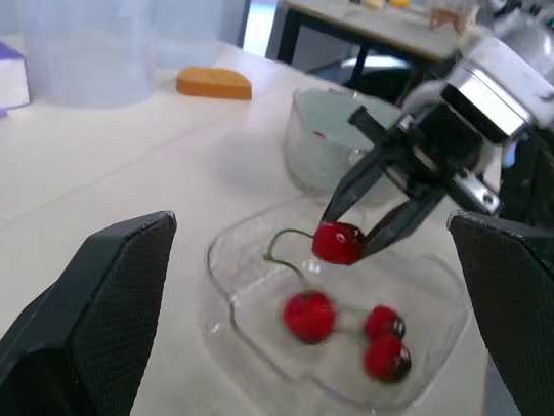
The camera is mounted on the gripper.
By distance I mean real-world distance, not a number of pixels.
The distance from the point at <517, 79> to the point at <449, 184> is 6.5 cm.
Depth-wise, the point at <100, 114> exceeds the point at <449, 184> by 28.4 cm.
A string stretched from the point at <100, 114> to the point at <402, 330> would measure 43.5 cm.
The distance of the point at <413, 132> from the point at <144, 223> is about 18.2 cm.
